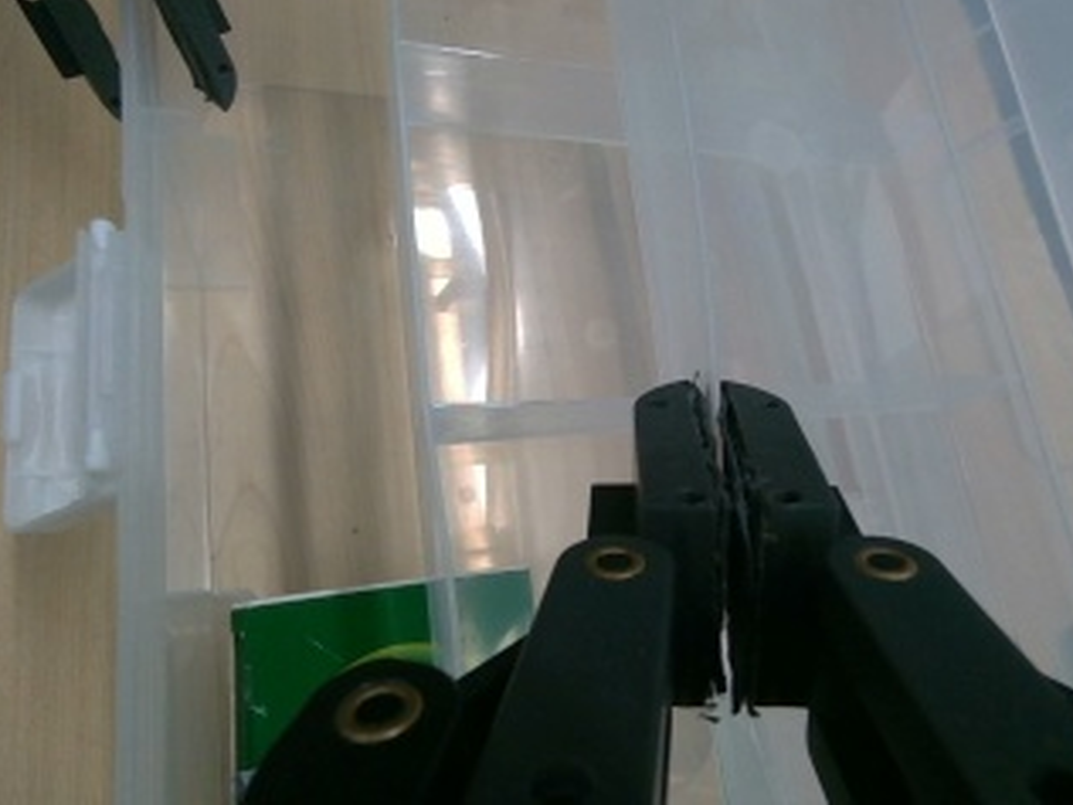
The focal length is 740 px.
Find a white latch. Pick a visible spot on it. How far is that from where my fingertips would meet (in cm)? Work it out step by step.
Where the fingertips would meet: at (699, 439), depth: about 11.2 cm
White latch: at (59, 405), depth: about 19.5 cm
Ahead = object depth - fingertip depth = 19.5 - 11.2 = 8.3 cm
Right of the fingertips: about -16.3 cm
Down from the fingertips: about -0.4 cm
Straight-line distance = sqrt(ahead^2 + right^2 + down^2) = sqrt(8.3^2 + (-16.3)^2 + (-0.4)^2) = 18.3 cm
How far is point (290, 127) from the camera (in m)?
0.310
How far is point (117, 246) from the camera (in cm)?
17.9
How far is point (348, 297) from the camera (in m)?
0.296
